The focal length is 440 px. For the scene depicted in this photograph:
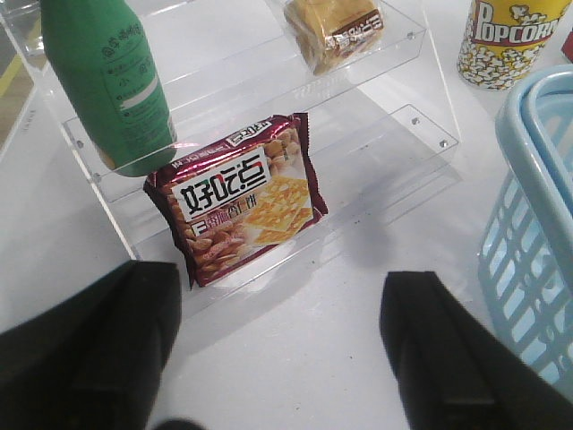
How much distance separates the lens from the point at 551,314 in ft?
0.95

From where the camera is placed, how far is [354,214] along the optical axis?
0.47 m

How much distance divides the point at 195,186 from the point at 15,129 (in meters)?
0.35

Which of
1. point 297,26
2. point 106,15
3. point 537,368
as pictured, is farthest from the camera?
point 297,26

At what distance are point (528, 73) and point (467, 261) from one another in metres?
0.30

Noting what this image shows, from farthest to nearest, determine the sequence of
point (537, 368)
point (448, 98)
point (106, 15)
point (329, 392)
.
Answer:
point (448, 98), point (329, 392), point (537, 368), point (106, 15)

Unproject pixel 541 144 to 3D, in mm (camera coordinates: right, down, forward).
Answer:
(152, -30, 265)

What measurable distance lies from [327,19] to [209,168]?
0.18 meters

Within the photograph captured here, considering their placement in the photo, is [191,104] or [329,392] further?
[191,104]

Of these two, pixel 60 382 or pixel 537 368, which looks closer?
pixel 60 382

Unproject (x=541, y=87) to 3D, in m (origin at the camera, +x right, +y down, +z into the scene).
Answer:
(0.172, -0.073, 0.300)

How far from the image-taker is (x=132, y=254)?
1.387ft

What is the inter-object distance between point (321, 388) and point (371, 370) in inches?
1.73

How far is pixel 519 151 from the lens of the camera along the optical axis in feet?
0.89

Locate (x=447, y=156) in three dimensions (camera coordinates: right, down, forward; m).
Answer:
(0.187, -0.045, 0.515)

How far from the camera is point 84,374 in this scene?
0.08 metres

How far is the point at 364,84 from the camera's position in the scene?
1.974 feet

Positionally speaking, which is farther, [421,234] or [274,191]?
[421,234]

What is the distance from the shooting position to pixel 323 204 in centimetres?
44.4

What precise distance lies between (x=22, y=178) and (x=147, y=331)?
0.50 meters

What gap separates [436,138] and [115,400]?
1.693 ft

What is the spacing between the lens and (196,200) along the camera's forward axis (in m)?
0.35

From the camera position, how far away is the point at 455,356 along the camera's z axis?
80 mm
